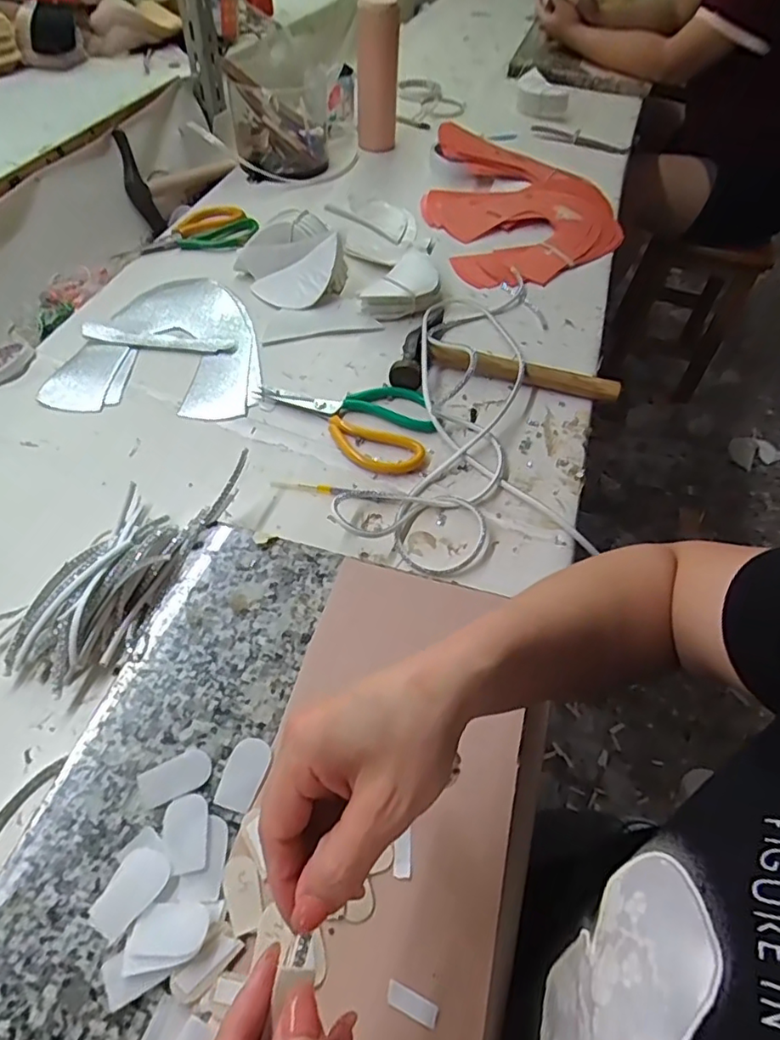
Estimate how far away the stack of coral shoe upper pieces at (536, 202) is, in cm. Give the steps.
Edges: (439, 152), (622, 231)
True size: about 29.4 cm
Size in pixels = sqrt((622 - 439)^2 + (231 - 152)^2) = 199 px
Focal length: about 580 px
Distance from the camera = focal length * true size / size in pixels = 580 * 29.4 / 199 = 85.7 cm
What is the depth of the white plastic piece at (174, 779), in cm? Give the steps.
Edges: (139, 796), (211, 761)
True size: about 5.0 cm
Size in pixels = sqrt((211 - 139)^2 + (796 - 761)^2) = 80 px
Distance from the camera = focal length * true size / size in pixels = 580 * 5.0 / 80 = 36.2 cm
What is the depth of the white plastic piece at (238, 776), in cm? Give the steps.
Edges: (259, 739), (227, 811)
True size: about 5.0 cm
Size in pixels = sqrt((259 - 227)^2 + (811 - 739)^2) = 79 px
Distance from the camera = focal length * true size / size in pixels = 580 * 5.0 / 79 = 36.7 cm
